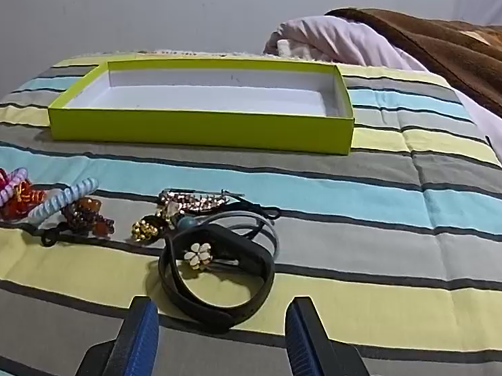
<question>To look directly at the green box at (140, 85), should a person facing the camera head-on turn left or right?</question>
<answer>right</answer>
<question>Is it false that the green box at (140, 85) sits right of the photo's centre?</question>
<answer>yes</answer>
